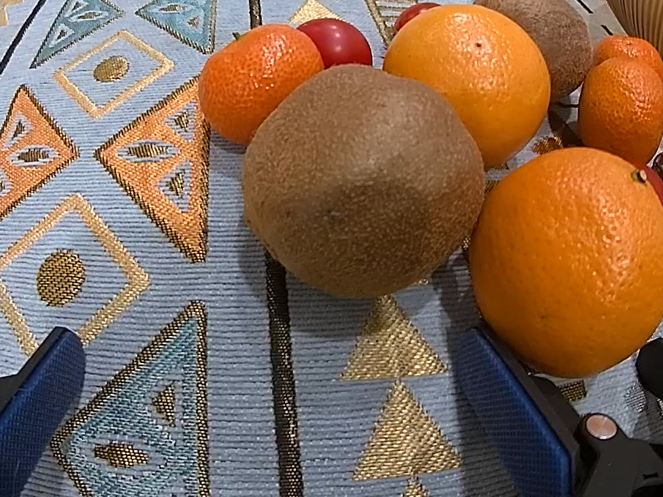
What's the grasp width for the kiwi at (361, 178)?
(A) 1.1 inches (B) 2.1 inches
B
